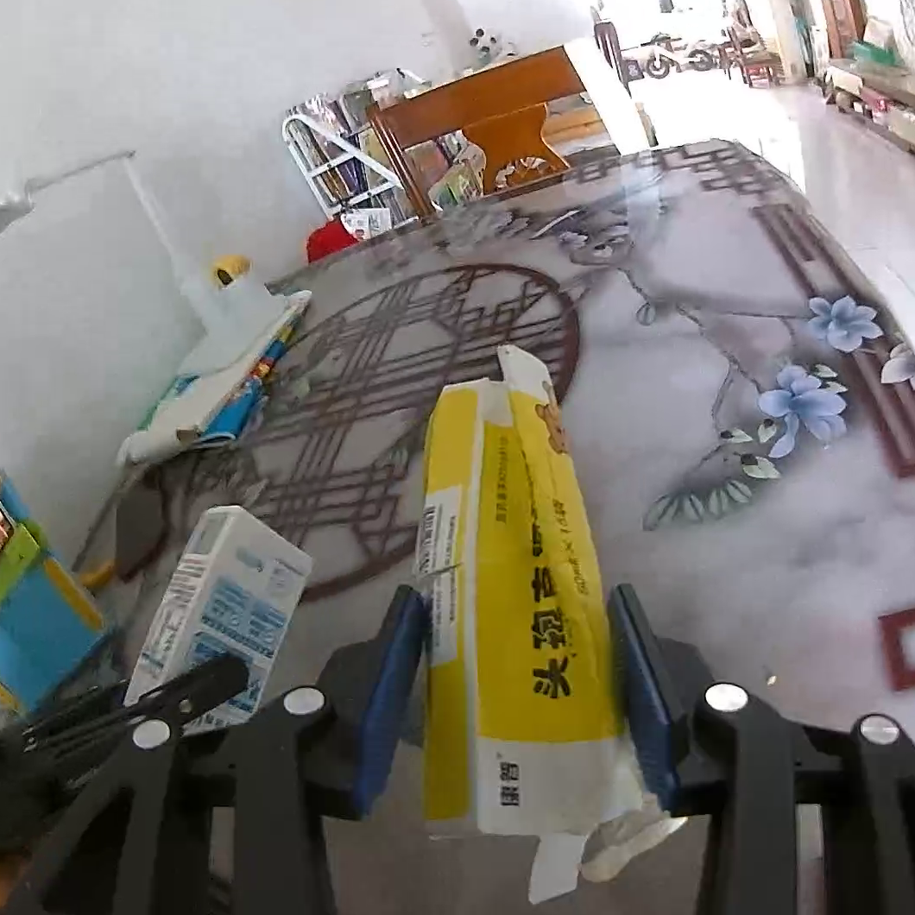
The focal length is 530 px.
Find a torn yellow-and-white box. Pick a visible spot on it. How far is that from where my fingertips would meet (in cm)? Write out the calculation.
Where the fingertips would meet: at (518, 611), depth ≈ 12.9 cm
Torn yellow-and-white box: at (520, 580), depth ≈ 10.7 cm
Ahead = object depth - fingertip depth = 10.7 - 12.9 = -2.2 cm
Right of the fingertips ≈ 0.0 cm
Down from the fingertips ≈ -1.3 cm
Distance = √(ahead² + right² + down²) = √((-2.2)² + 0.0² + (-1.3)²) = 2.6 cm
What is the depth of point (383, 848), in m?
0.20
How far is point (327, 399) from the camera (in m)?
0.49
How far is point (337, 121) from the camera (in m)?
1.11
